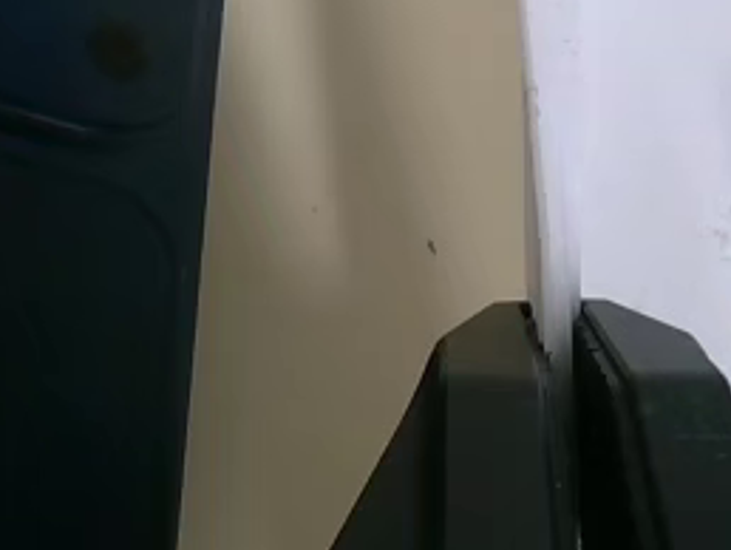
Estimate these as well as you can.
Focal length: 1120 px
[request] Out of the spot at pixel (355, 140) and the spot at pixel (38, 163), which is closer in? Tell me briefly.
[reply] The spot at pixel (38, 163) is the nearer one.
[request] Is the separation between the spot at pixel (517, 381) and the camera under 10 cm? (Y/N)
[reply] Y
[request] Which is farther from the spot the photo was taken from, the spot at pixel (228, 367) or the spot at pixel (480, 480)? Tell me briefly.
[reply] The spot at pixel (228, 367) is more distant.
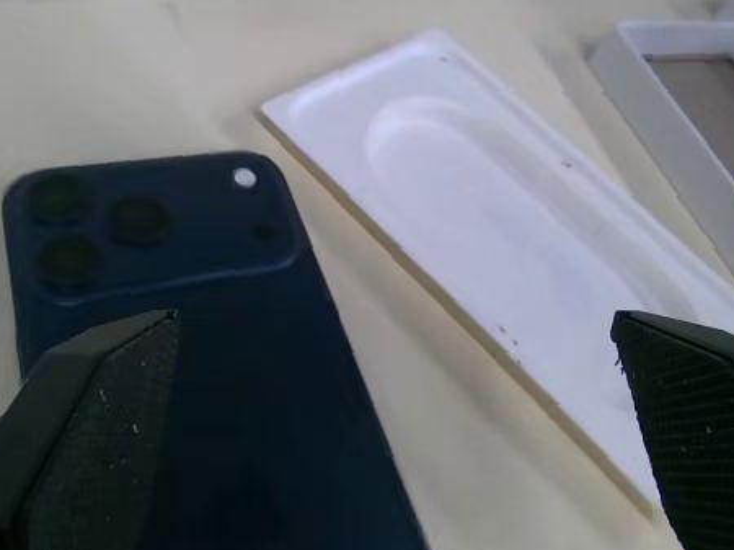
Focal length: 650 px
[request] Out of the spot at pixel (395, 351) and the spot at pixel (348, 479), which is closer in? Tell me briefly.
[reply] The spot at pixel (348, 479) is the nearer one.
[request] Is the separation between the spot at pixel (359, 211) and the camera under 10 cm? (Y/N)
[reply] N
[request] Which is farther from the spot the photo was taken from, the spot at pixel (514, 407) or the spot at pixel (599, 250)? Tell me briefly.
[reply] The spot at pixel (599, 250) is more distant.
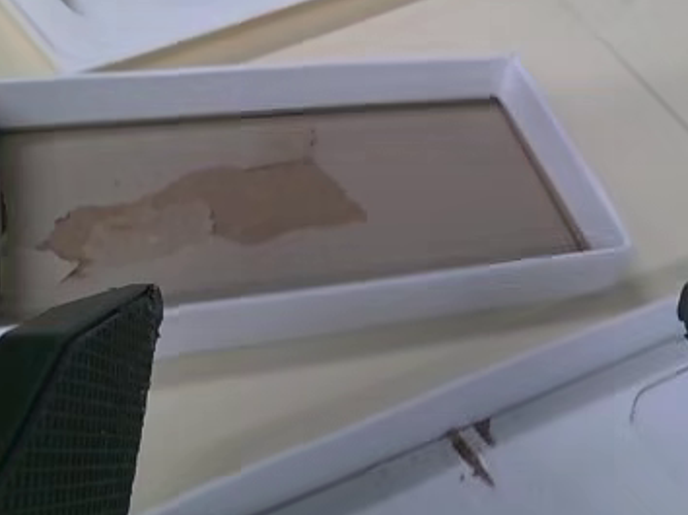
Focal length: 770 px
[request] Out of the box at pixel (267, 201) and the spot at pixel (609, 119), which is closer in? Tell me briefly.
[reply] The box at pixel (267, 201) is the nearer one.
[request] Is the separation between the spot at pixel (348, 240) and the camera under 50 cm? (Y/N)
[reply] Y
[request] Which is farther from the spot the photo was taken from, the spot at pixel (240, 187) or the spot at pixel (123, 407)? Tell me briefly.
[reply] The spot at pixel (240, 187) is more distant.
